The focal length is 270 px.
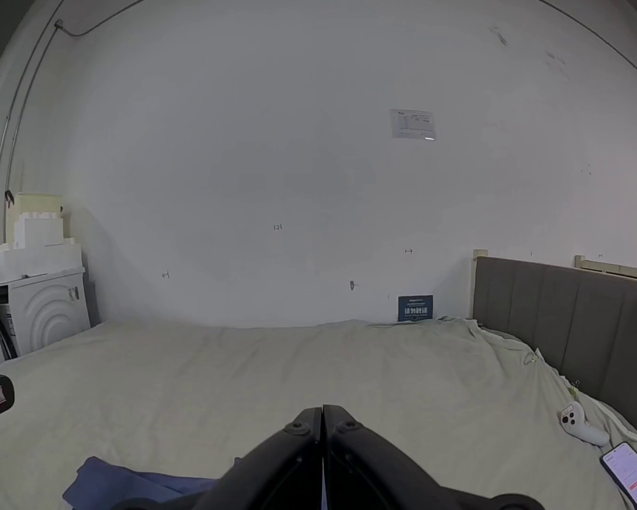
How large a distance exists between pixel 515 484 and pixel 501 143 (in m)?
1.508

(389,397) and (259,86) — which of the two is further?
(259,86)

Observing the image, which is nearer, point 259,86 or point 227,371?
point 227,371

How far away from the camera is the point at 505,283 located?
832 millimetres

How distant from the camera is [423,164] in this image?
119.3cm

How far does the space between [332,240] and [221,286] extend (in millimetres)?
589

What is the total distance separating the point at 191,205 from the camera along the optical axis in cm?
126.6

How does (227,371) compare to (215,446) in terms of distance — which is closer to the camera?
(215,446)

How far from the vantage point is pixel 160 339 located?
984 millimetres

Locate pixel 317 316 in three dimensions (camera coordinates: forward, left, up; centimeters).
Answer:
(124.3, 0.5, -29.1)

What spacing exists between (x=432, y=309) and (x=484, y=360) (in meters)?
0.568

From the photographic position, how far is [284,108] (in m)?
1.216

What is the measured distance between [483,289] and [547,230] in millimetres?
681

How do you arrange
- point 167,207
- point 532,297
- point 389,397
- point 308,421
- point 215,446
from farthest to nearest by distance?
1. point 167,207
2. point 532,297
3. point 389,397
4. point 215,446
5. point 308,421

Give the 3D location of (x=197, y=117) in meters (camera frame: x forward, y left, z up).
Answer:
(1.240, 0.647, 0.760)

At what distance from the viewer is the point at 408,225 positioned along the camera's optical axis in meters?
1.209

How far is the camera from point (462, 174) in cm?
118.1

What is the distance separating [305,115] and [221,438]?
4.320 ft

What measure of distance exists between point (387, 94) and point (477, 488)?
1505mm

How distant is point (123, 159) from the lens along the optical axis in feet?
4.188

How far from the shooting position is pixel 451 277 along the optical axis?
1.199 m

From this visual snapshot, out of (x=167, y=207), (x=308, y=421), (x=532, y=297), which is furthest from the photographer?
(x=167, y=207)

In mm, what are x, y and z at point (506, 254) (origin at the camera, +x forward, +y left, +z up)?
(1174, -979, 37)
